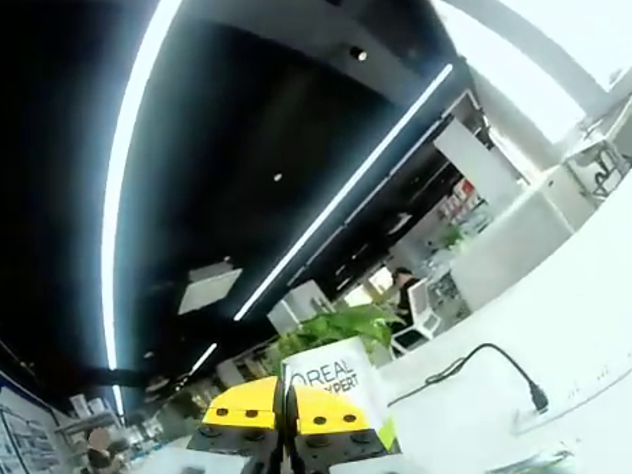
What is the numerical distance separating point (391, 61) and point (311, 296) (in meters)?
4.293

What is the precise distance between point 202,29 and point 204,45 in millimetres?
135

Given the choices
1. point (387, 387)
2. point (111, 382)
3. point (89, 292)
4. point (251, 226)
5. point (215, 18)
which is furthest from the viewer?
point (111, 382)

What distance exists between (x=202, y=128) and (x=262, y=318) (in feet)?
15.003

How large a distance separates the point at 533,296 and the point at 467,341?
205 mm

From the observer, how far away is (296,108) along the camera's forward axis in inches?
99.77

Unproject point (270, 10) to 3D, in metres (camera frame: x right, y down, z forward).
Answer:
(-0.298, -1.628, 1.578)

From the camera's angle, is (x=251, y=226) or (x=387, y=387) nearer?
(x=387, y=387)

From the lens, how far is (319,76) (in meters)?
2.365

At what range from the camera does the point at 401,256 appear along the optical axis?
18.146 ft

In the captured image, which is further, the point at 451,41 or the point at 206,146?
the point at 451,41

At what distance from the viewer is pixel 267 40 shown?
1786mm

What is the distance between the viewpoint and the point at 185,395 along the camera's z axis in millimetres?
5118

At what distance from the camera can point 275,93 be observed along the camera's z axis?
2.272 metres

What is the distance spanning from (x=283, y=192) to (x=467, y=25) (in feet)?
9.441

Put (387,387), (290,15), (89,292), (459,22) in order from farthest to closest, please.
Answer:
(89,292), (459,22), (290,15), (387,387)

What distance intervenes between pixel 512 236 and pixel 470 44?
3.019 meters

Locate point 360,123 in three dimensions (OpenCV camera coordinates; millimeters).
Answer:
(534, -1344, 3213)

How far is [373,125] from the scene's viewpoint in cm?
340.3

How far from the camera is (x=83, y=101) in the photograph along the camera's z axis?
49.27 inches

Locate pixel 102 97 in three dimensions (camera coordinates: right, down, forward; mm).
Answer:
(-1370, -929, 1336)

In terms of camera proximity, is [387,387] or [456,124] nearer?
[387,387]

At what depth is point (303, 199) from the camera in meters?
3.795
